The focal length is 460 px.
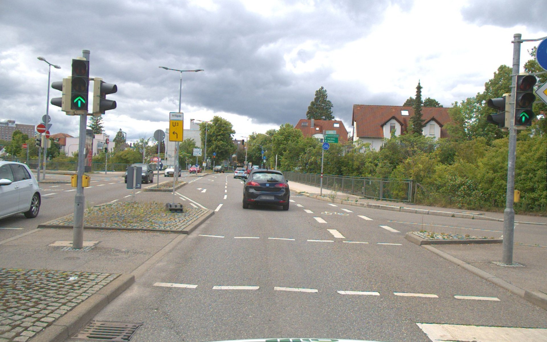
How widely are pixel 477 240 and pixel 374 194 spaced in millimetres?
16312

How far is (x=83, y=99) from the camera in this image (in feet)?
24.9

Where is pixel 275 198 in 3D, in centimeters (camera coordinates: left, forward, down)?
(9, 1610, 102)

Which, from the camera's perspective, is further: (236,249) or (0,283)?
(236,249)

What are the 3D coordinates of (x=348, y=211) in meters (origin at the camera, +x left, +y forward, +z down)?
(-2.75, 17.84, 1.61)

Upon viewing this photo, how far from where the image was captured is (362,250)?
29.6 feet

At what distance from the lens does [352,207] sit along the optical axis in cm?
2073

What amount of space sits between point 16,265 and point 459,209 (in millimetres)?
16889

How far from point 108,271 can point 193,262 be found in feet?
4.37

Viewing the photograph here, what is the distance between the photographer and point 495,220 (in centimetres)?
1640

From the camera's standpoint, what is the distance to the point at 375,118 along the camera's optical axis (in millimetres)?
70029

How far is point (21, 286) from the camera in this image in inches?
201

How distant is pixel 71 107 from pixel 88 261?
258cm

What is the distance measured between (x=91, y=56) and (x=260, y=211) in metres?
9.22

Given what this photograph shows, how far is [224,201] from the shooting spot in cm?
1947

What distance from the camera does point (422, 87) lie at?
5772cm

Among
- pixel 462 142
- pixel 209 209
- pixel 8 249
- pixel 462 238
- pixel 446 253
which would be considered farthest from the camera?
pixel 462 142

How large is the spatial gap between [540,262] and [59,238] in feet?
28.7

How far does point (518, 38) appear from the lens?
788 centimetres

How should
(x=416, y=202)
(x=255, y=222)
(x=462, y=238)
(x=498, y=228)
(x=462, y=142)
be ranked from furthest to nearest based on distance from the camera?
(x=416, y=202)
(x=462, y=142)
(x=498, y=228)
(x=255, y=222)
(x=462, y=238)

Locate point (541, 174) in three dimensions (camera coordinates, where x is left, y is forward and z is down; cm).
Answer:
(-999, 1745, 24)

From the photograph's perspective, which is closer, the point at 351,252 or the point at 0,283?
the point at 0,283

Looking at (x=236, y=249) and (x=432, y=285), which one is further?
(x=236, y=249)
